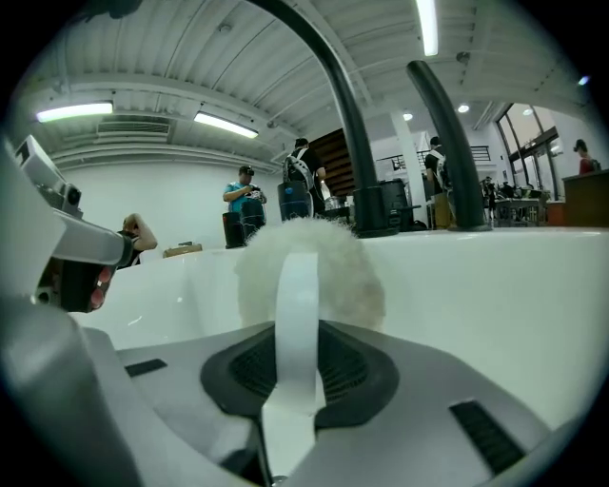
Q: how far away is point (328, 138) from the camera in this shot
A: Approximately 285.6 cm
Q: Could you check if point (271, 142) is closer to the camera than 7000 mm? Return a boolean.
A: True
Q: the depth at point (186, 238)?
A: Approximately 230.7 cm
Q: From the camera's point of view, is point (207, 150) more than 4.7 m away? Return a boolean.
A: False
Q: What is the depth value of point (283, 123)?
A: Approximately 229.5 cm
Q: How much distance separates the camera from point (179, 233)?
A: Approximately 218.9 cm
